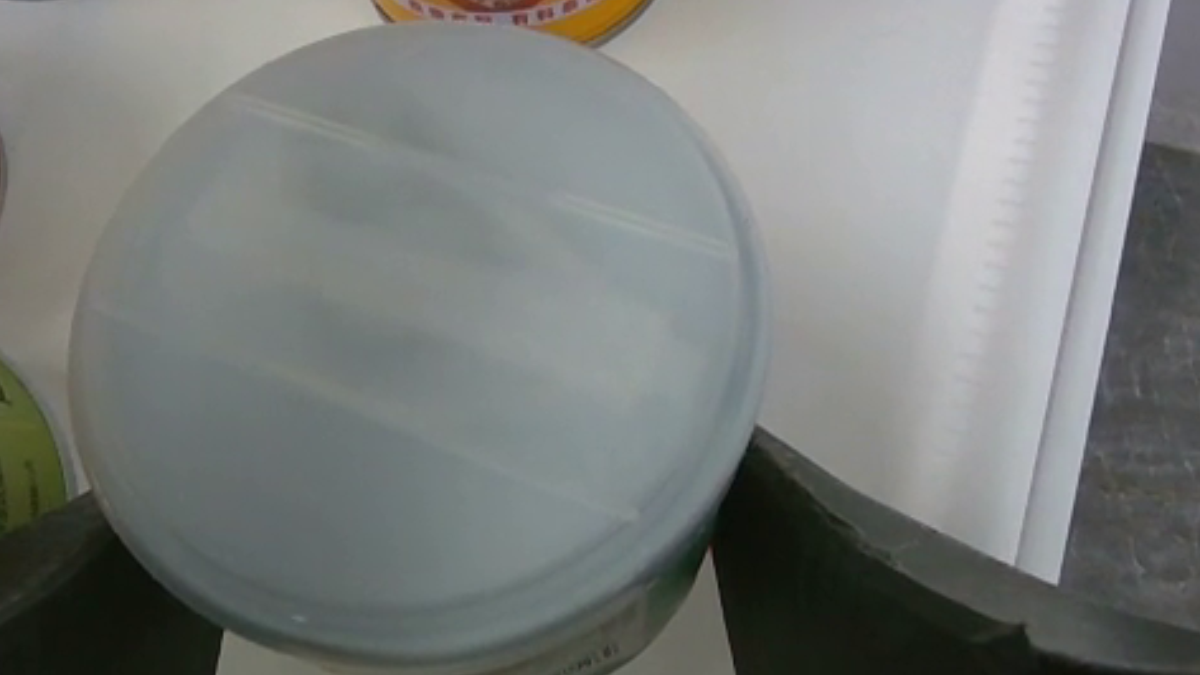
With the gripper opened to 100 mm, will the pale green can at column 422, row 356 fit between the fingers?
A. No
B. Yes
B
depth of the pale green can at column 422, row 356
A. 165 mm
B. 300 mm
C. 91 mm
C
